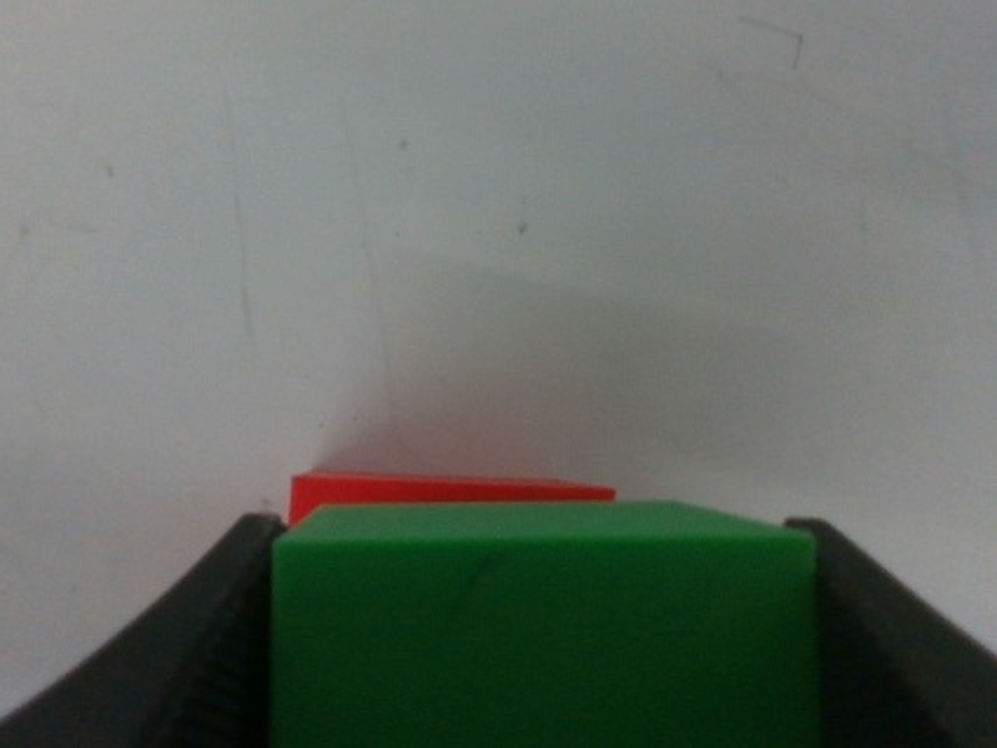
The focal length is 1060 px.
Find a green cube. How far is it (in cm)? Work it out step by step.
Position in the image: (521, 622)
Edges: (273, 624), (812, 624)
Size in the image = 812 - 273 = 539 px
Actual size ≈ 5.2 cm
Distance from the camera = focal length × actual size / size in the image = 1060 × 5.2 / 539 = 10.2 cm
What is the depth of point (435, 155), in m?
0.218
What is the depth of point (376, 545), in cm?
11.0
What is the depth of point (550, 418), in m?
0.212
